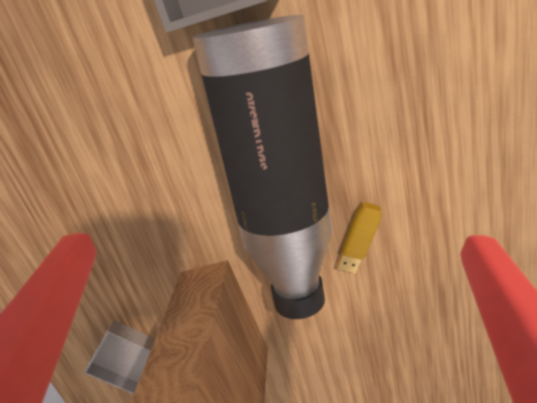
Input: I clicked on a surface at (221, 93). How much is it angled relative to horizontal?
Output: 36 deg.
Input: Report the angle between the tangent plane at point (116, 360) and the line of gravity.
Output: 90 deg.
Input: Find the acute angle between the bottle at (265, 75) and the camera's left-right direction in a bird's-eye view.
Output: 80 deg.
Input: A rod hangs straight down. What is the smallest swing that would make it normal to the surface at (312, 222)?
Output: 39 deg.
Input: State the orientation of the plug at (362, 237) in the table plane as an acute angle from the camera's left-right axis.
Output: 76 deg.
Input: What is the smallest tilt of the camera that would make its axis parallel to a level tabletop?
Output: 62 deg.
